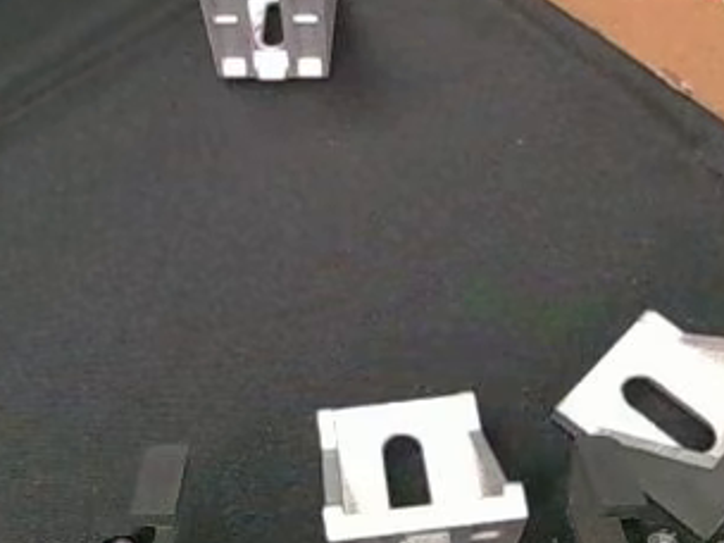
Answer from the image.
The surface at (72, 453) is it farther from camera than the surface at (86, 191)? Nope.
Which is further off, the surface at (534, 144) or the surface at (513, 517)? surface at (534, 144)
Determine whether the surface at (63, 260) is positioned at a distance of less than 60 cm from the camera. Yep.
What's the camera's distance to the surface at (213, 465) (centimetres)? Number only. 21.8
